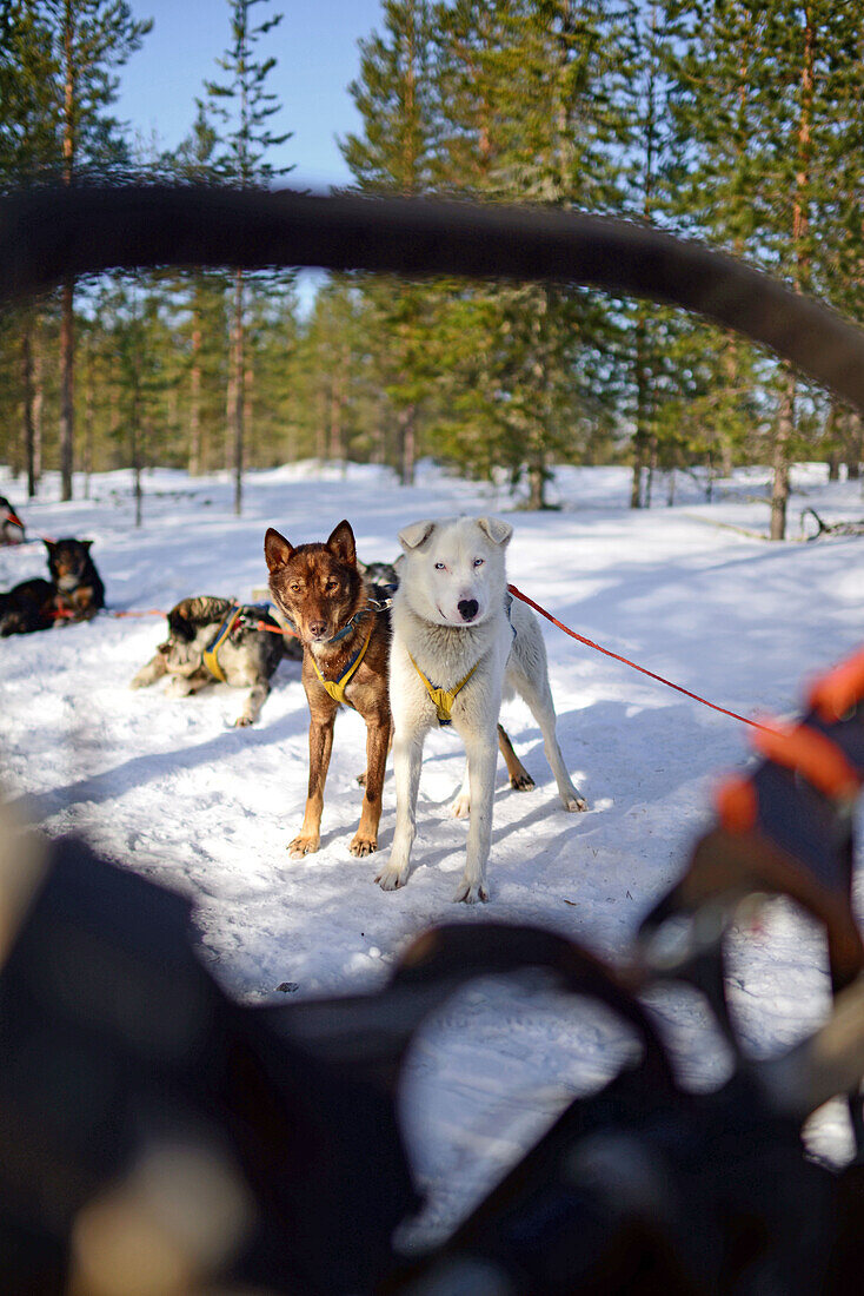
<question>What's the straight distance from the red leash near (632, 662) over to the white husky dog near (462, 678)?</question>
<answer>0.48 meters.</answer>
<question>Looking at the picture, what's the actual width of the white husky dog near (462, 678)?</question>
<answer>0.34 meters.</answer>
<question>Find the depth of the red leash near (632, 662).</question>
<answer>1.86 meters.</answer>
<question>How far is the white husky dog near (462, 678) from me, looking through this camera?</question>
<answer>2.23 meters.</answer>
